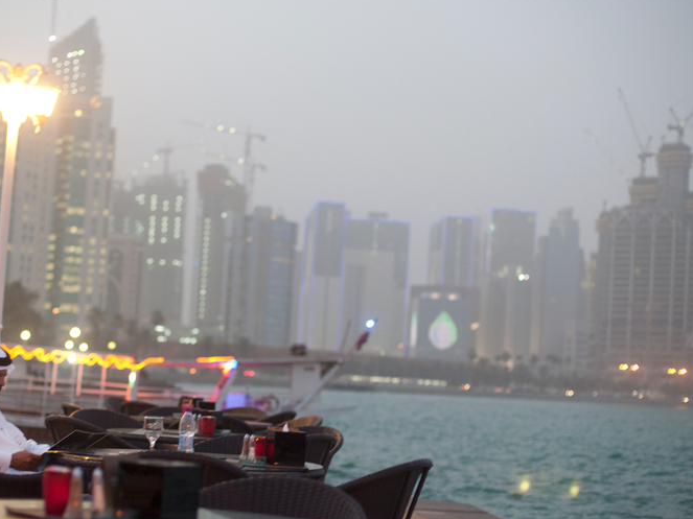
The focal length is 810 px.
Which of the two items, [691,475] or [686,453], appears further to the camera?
[686,453]

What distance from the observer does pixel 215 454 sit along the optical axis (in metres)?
4.25

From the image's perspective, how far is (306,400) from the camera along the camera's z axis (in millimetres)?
22546

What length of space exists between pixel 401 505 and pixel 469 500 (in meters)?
14.3

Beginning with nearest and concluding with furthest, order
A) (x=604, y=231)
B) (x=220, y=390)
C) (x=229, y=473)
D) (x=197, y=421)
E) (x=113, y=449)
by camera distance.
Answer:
1. (x=229, y=473)
2. (x=113, y=449)
3. (x=197, y=421)
4. (x=220, y=390)
5. (x=604, y=231)

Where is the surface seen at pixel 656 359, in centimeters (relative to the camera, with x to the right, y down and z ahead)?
(1237, 404, 3345)

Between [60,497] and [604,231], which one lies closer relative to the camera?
[60,497]

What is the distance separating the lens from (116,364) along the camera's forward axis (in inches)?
525

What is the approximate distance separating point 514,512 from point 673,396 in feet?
63.3

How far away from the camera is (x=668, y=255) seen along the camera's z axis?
131ft

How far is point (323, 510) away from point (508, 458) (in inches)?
1185

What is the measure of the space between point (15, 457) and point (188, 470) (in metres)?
1.92

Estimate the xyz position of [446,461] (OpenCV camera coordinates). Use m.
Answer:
(3.40, 6.89, 27.81)

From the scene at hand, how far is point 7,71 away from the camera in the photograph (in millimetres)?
9349

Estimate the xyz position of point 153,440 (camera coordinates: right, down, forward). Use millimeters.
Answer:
(-975, 912, 4003)

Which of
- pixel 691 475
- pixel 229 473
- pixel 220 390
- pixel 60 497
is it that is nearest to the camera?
pixel 60 497

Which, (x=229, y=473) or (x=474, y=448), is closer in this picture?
(x=229, y=473)

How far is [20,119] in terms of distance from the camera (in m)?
9.22

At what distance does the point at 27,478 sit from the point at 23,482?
4cm

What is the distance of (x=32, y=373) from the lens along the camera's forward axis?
30419 mm

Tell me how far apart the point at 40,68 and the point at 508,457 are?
1031 inches

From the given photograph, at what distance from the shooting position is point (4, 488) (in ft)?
9.80

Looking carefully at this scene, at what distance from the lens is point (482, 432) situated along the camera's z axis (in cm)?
4927
